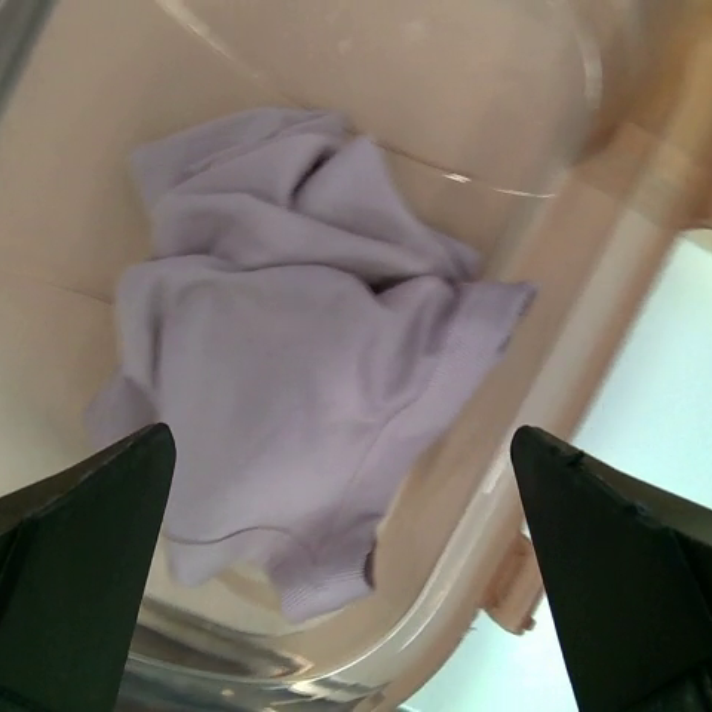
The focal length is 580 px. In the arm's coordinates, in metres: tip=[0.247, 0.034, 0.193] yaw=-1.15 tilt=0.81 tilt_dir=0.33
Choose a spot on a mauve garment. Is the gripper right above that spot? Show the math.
Mauve garment: pixel (309, 333)
Going straight down, the gripper lands at: (325, 389)
Gap right in the picture ≈ -0.007 m
Gap up in the picture ≈ 0.026 m
Picture right, in the arm's axes = (cos(yaw), sin(yaw)) = (cos(-1.15), sin(-1.15)) = (0.408, -0.913)
Picture up, in the arm's axes = (-sin(yaw), cos(yaw)) = (0.913, 0.408)
Move = gap right × picture right + gap up × picture up = -0.007 × (0.408, -0.913) + 0.026 × (0.913, 0.408) = (0.021, 0.017) m
New position = tip + move = (0.247, 0.034) + (0.021, 0.017) = (0.268, 0.051) m
Distance to move = √(0.021² + 0.017²) = 0.027 m
Lined up (within 0.02 m)? 0.027 ≥ 0.02, so no
